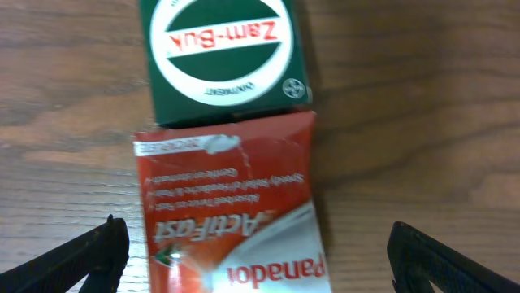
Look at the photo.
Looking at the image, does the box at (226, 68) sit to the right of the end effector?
no
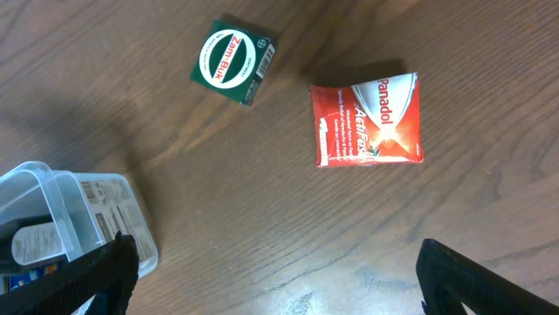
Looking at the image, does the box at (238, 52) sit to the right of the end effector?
no
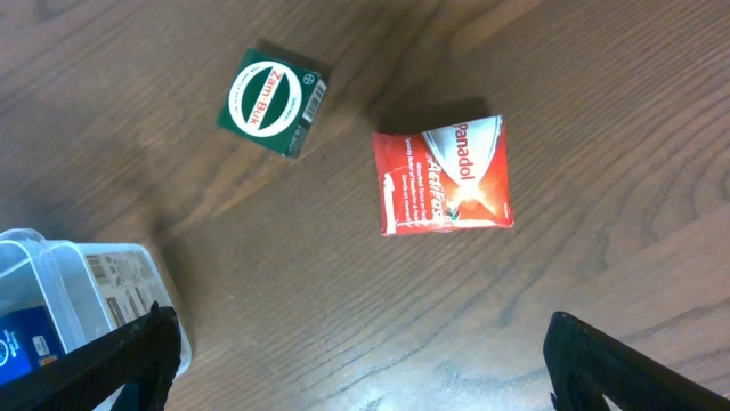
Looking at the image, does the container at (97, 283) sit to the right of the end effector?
no
